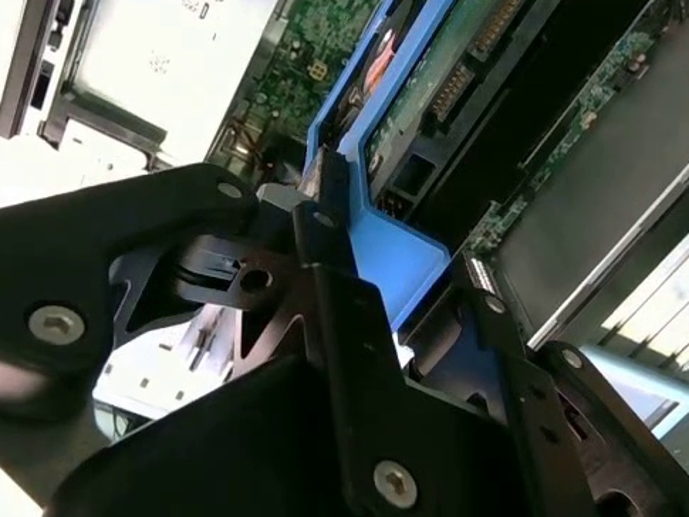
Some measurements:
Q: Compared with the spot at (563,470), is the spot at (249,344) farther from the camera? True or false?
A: true
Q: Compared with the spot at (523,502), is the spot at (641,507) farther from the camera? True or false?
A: true
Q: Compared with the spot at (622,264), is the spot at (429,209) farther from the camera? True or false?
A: false
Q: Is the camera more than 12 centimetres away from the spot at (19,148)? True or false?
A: true
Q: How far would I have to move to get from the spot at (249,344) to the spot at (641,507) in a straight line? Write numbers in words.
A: seven centimetres
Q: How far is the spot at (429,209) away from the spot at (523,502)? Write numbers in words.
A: eight centimetres
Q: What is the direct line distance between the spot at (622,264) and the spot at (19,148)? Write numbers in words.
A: thirty-four centimetres
